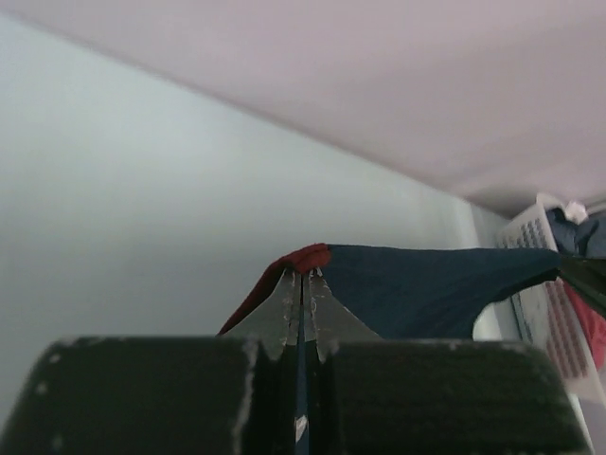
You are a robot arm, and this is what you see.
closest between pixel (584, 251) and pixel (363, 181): Pixel (363, 181).
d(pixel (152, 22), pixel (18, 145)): 14.3 cm.
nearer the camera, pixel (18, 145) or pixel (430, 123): Pixel (18, 145).
